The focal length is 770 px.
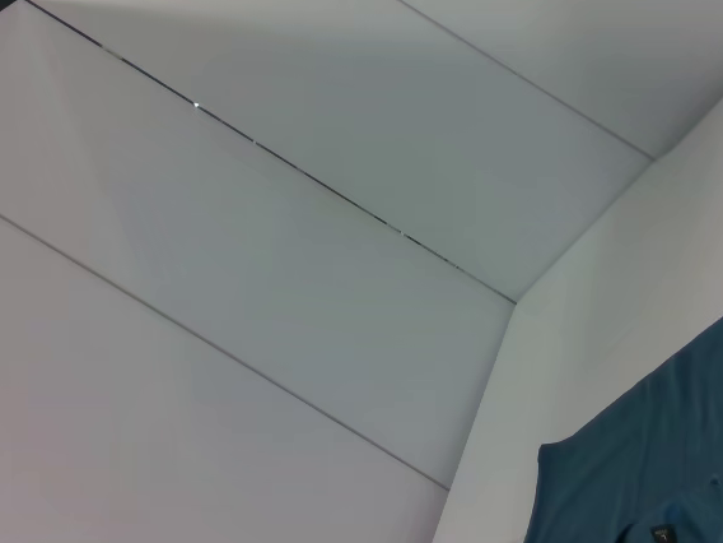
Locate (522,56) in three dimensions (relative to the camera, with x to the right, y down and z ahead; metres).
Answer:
(0.241, -0.321, 1.155)

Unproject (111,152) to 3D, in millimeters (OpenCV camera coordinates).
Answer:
(-411, -196, 1273)

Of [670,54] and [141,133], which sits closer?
[670,54]

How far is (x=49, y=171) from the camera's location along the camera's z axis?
1208 mm

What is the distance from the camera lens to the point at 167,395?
110.9 cm

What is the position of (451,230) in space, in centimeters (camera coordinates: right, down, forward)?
(16.4, -7.6, 140.4)

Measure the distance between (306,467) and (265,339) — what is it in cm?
20.6

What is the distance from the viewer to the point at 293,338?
1231 mm

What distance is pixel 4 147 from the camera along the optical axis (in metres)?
1.199

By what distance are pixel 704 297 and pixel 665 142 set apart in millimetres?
505

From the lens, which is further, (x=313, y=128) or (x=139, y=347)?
(x=313, y=128)

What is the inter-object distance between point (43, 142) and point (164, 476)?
56.5 cm

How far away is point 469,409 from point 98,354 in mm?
596

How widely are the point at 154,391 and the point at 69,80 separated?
57.5cm

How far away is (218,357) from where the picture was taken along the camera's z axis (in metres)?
1.165

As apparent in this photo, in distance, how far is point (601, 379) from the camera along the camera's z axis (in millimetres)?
869

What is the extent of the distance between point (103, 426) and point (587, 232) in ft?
2.681

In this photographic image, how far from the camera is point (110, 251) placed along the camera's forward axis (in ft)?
3.879

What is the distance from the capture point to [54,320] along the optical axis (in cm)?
109.6

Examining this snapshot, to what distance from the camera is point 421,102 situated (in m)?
1.254
